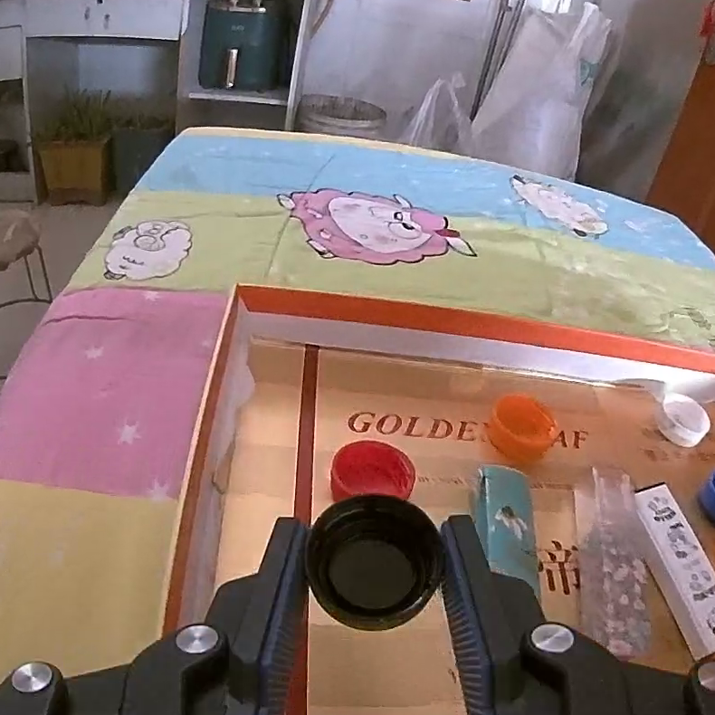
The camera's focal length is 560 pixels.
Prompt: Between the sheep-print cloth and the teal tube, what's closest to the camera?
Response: The teal tube

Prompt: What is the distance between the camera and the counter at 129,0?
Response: About 109.3cm

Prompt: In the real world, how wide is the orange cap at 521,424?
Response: About 3.2cm

